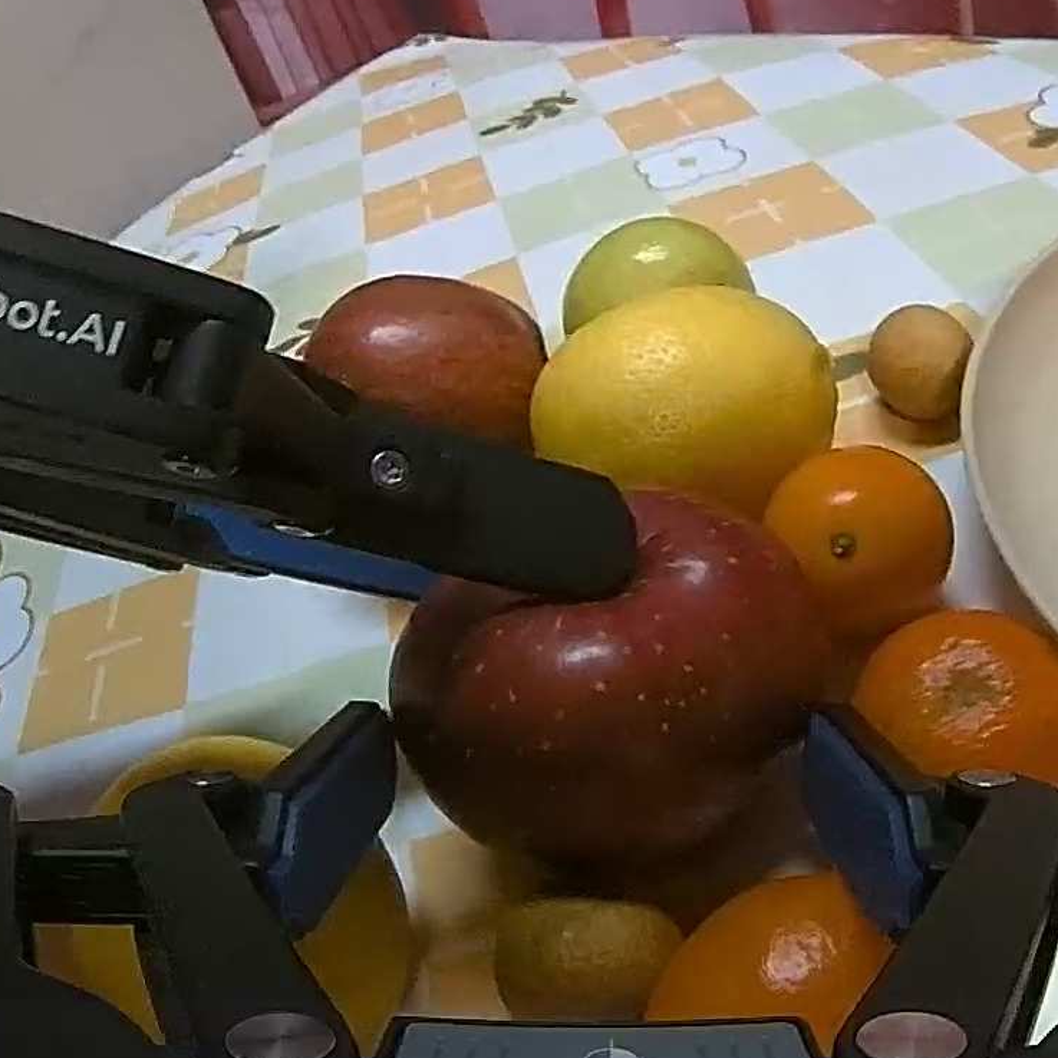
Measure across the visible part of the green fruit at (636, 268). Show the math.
Actual size: about 4.1 cm
Opposite edges: (568, 285), (730, 247)
Size in pixels = sqrt((730 - 568)^2 + (285 - 247)^2) = 166 px
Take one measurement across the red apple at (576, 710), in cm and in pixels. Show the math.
Actual size: about 5.9 cm
Opposite edges: (424, 784), (812, 597)
Size in pixels = sqrt((812 - 424)^2 + (784 - 597)^2) = 431 px
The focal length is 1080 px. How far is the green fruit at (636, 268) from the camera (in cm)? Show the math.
Depth = focal length * actual size / size in pixels = 1080 * 4.1 / 166 = 26.7 cm
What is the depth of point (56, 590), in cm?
29.8
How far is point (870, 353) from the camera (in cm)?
25.1
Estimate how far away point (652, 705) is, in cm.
12.9
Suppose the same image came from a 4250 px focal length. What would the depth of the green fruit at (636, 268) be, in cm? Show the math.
Depth = focal length * actual size / size in pixels = 4250 * 4.1 / 166 = 105.0 cm
